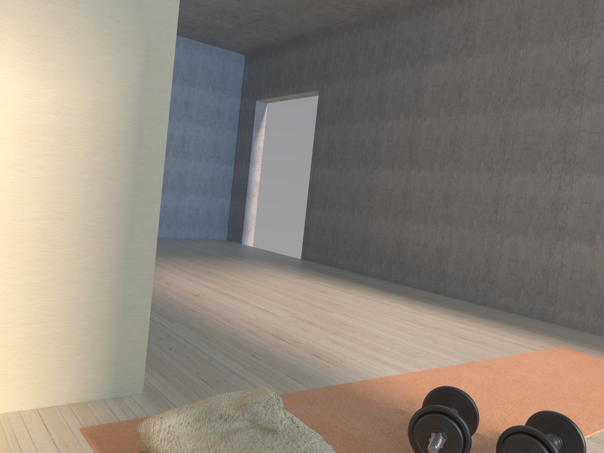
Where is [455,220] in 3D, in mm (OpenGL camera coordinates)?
(1361, 50, -4632)

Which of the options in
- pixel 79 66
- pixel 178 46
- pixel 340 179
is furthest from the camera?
pixel 178 46

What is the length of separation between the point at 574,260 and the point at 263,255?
3584 mm

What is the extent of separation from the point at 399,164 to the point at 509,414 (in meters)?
3.51

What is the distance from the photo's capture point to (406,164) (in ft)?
16.8

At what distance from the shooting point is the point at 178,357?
2.20 meters

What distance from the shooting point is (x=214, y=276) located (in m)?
4.41

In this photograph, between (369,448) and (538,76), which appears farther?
(538,76)

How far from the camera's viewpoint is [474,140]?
4522mm

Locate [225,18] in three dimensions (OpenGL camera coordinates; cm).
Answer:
(-92, 247, -622)

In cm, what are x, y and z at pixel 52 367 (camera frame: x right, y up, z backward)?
(-76, -43, -160)

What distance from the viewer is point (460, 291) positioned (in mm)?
4552

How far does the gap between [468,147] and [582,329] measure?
175cm

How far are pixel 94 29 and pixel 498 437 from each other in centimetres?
182

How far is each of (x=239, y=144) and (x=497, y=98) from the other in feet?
13.9

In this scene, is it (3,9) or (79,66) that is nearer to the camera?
(3,9)

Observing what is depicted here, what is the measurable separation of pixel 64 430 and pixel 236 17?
18.3 ft

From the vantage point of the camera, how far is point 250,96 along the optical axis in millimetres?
7578

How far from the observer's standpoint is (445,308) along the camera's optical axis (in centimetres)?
407

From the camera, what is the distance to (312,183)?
248 inches

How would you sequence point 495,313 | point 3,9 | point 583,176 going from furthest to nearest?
point 495,313 → point 583,176 → point 3,9

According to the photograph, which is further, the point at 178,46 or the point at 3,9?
the point at 178,46

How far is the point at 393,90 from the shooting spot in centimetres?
532
